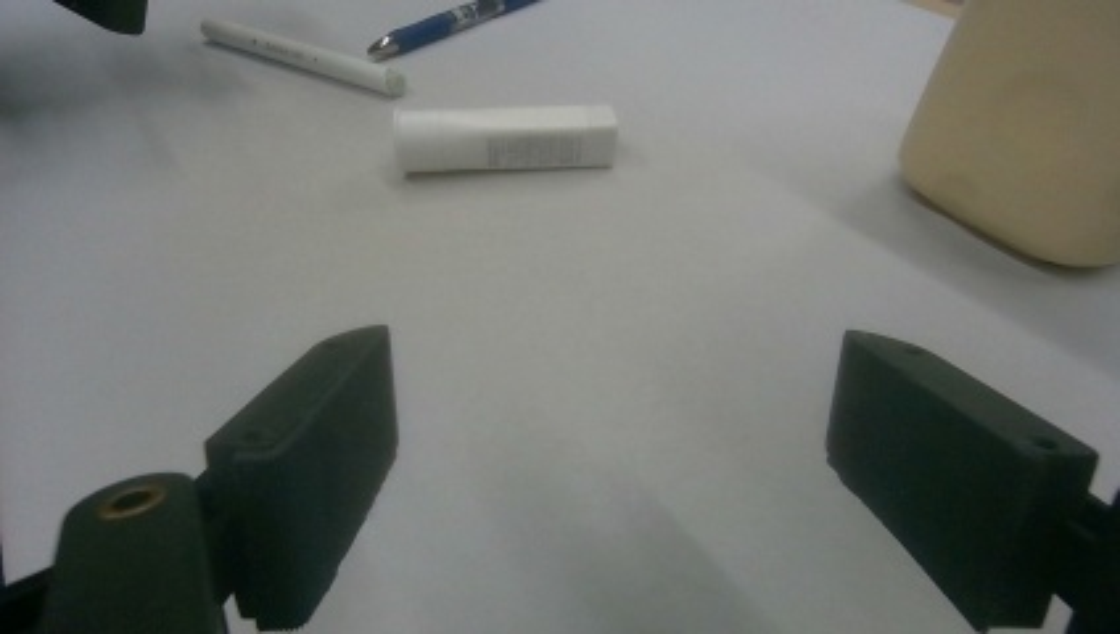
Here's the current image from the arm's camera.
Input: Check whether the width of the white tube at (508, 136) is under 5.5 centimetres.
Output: yes
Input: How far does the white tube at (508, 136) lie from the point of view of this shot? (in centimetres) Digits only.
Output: 23.0
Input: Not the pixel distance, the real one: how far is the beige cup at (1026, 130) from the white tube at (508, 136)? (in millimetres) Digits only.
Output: 177
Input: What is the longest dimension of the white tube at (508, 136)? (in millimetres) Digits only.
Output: 90
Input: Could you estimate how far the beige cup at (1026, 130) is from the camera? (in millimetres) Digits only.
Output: 182
